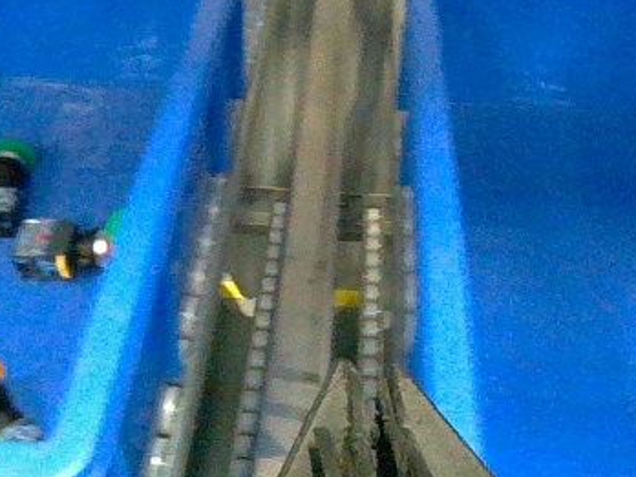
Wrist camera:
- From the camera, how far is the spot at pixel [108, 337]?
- around 11.4 inches
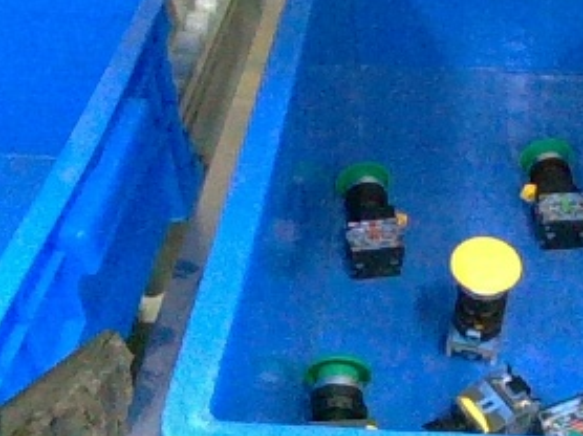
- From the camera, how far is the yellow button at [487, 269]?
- around 18.0 inches
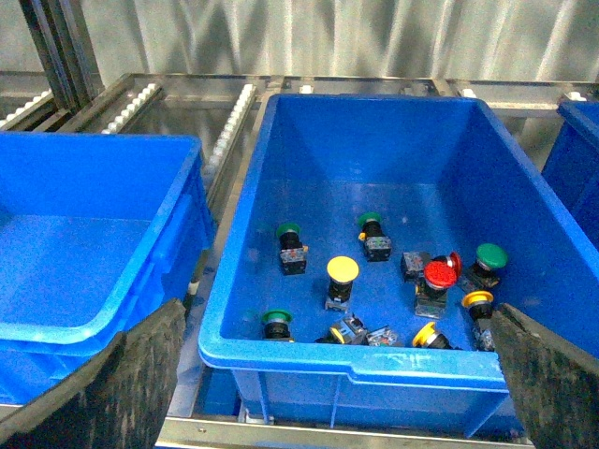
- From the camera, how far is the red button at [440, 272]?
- around 18.1 inches
